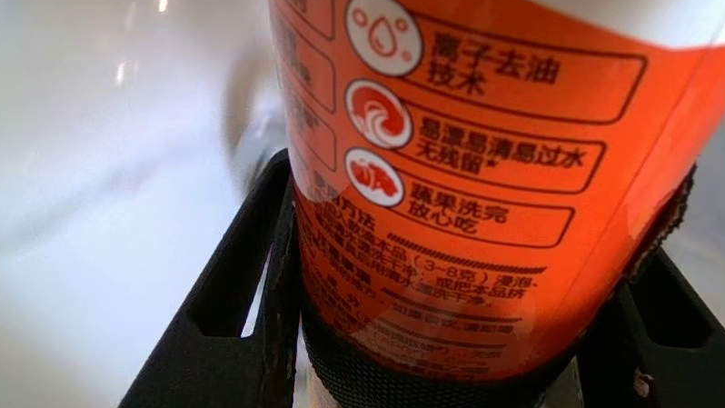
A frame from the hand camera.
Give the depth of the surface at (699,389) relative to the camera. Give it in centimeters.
I'd say 6.7 cm.

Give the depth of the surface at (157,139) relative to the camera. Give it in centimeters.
I'd say 40.9 cm.

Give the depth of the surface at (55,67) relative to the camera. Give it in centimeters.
I'd say 34.6 cm.

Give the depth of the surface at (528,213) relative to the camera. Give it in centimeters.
I'd say 5.3 cm.

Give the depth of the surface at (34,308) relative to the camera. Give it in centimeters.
I'd say 41.4 cm.

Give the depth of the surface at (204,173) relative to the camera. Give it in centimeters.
I'd say 44.7 cm.

